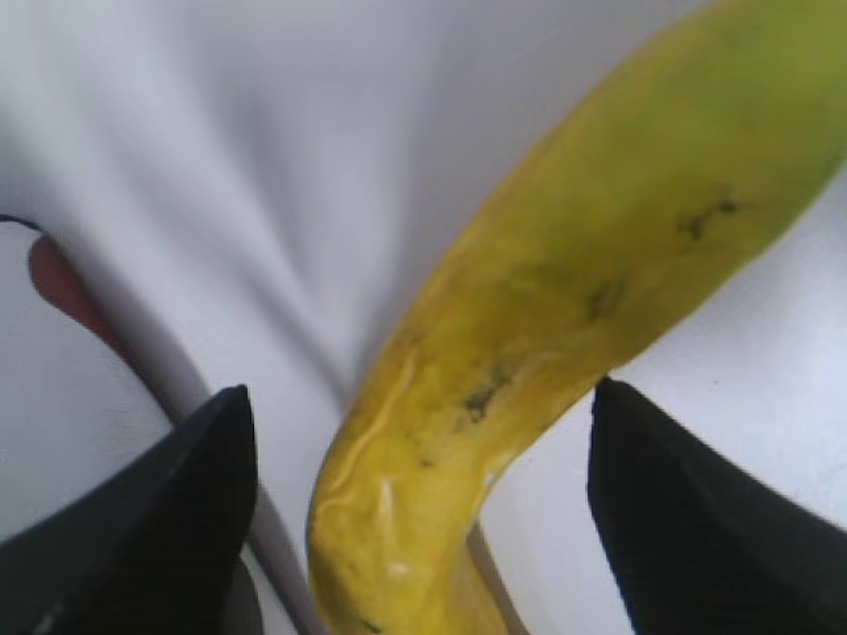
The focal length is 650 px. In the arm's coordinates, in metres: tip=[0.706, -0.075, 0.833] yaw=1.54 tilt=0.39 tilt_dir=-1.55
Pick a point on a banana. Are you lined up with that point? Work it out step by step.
Banana: pixel (698, 151)
Spot straight below the gripper: (420, 429)
Offset right in the picture ≈ 0.039 m
Offset up in the picture ≈ 0.054 m
Picture right, in the arm's axes = (cos(yaw), sin(yaw)) = (cos(1.54), sin(1.54)) = (0.031, 1.000)
Picture up, in the arm's axes = (-sin(yaw), cos(yaw)) = (-1.000, 0.031)
Move = offset right × picture right + offset up × picture up = 0.039 × (0.031, 1.000) + 0.054 × (-1.000, 0.031) = (-0.053, 0.041) m
Target = tip + move = (0.706, -0.075) + (-0.053, 0.041) = (0.653, -0.034) m
Length of the move = √((-0.053)² + 0.041²) = 0.067 m
Lined up (within 0.02 m)? 0.067 ≥ 0.02, so no
